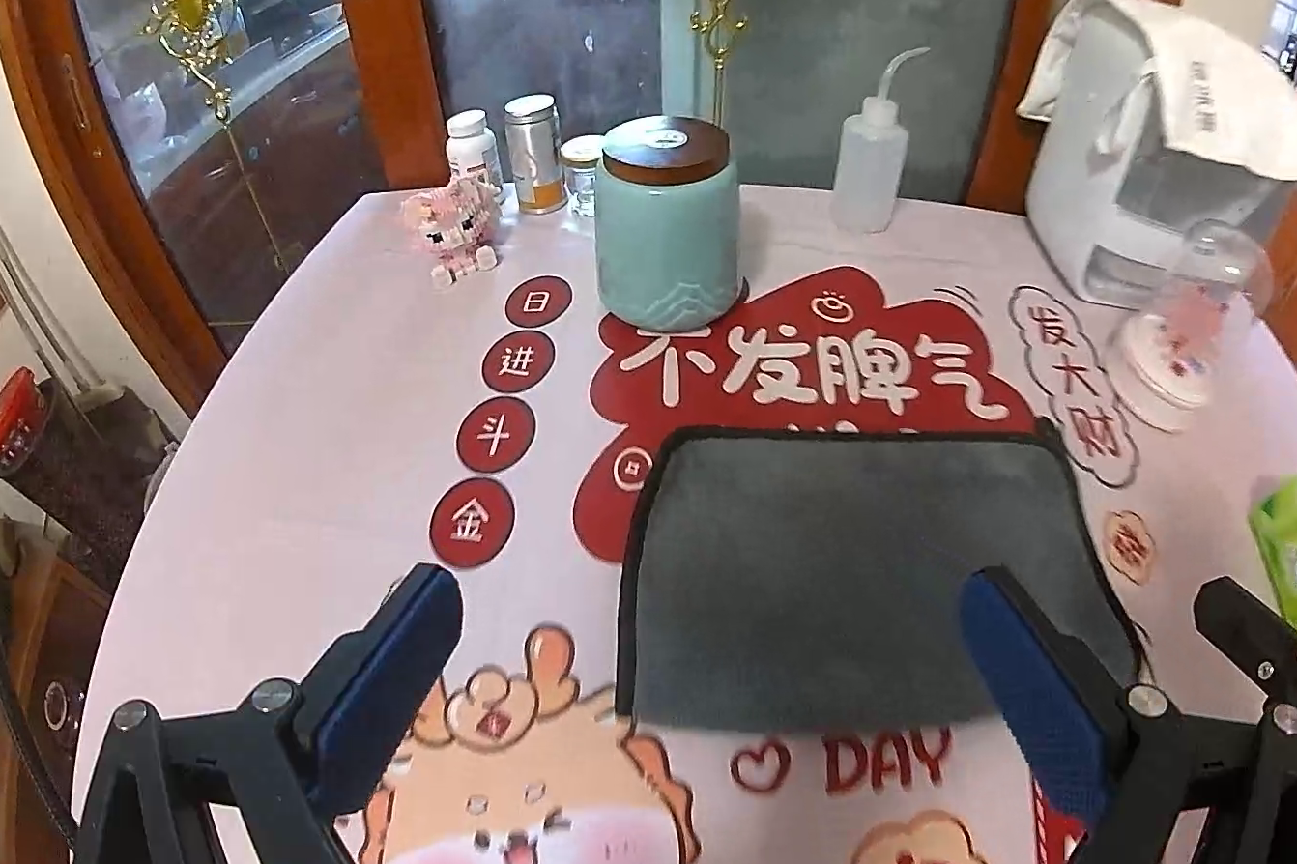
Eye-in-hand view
What would you say the width of the teal jar is? (in m) A rough figure will do. Answer in JSON. -> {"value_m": 0.10}
How far is the teal jar from me, looking through this camera? (in m) A rough figure will do. Answer in JSON. -> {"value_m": 0.36}
Camera-to-squeeze bottle near (x=871, y=155) range? (in m) A rough figure will do. Answer in JSON. -> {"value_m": 0.49}
Tell me the distance from the camera to the white appliance near (x=1171, y=128). (in m) A rough figure will do. Answer in JSON. -> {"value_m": 0.31}
